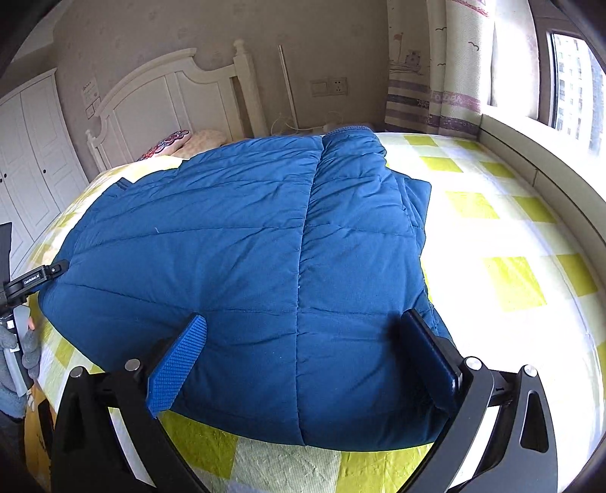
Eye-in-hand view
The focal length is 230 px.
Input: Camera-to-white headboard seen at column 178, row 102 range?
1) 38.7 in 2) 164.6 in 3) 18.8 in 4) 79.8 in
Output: 1) 38.7 in
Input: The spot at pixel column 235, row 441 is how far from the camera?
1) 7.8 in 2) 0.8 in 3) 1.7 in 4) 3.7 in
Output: 4) 3.7 in
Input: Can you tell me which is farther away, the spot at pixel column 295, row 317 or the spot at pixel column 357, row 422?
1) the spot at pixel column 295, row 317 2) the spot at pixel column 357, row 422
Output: 1) the spot at pixel column 295, row 317
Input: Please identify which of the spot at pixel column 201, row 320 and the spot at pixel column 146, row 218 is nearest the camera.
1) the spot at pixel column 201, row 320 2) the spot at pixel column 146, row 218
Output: 1) the spot at pixel column 201, row 320
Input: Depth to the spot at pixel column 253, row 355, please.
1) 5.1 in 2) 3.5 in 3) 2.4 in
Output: 2) 3.5 in
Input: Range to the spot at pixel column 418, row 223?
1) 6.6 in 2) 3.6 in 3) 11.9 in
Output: 1) 6.6 in
